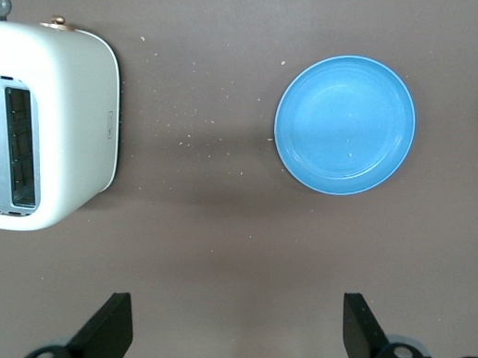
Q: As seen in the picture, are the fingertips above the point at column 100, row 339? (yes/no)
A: Yes.
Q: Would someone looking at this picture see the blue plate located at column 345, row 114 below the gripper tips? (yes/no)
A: No.
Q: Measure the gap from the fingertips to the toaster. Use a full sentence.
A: Measured from the fingertips, the toaster is 314 mm away.
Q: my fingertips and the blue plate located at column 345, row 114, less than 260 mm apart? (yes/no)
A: no
